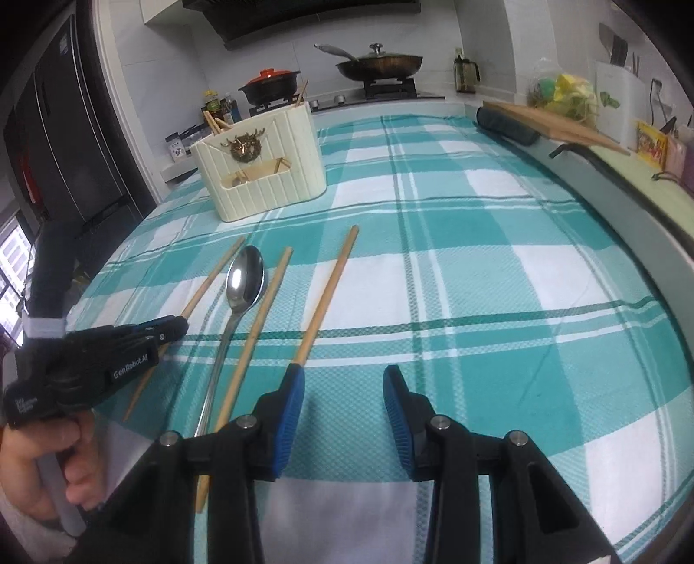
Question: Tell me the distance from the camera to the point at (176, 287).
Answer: 10.2 in

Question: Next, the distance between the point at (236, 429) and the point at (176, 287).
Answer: 9.7 in

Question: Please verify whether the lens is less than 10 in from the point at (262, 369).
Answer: Yes

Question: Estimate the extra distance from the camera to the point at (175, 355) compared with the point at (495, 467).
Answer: 4.9 in

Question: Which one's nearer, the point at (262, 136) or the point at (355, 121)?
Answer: The point at (262, 136)

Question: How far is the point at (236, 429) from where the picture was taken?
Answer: 2.9 in

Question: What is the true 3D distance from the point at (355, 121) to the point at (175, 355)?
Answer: 28.1 in

